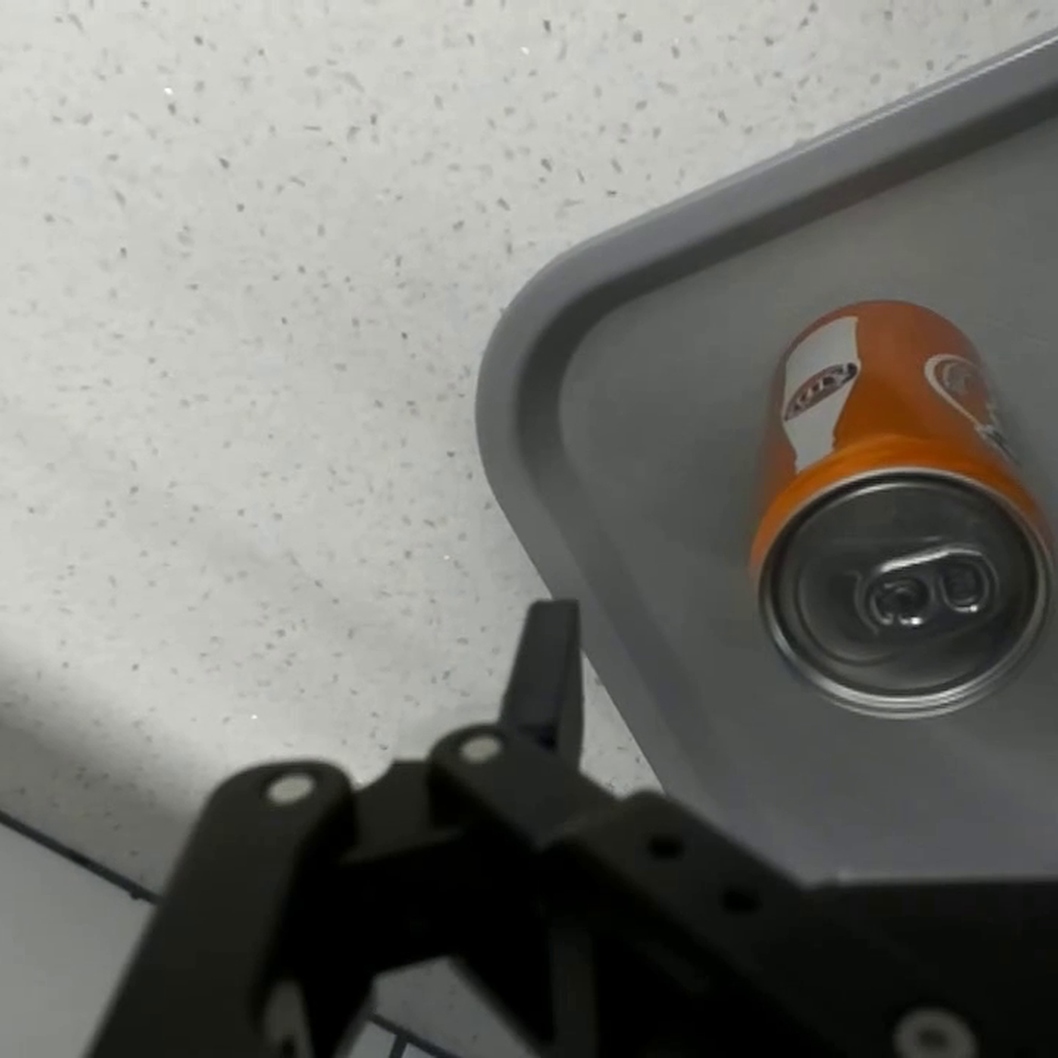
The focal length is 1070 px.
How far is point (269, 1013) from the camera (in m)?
0.08
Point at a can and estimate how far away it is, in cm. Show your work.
Pixel: (902, 534)
Opposite edges: (749, 567), (1016, 462)
Size in pixels = sqrt((1016 - 749)^2 + (567 - 462)^2) = 287 px
Physical size ≈ 5.2 cm
Depth = focal length * physical size / size in pixels = 1070 * 5.2 / 287 = 19.4 cm
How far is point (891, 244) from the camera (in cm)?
27.0
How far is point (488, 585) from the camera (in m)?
0.34
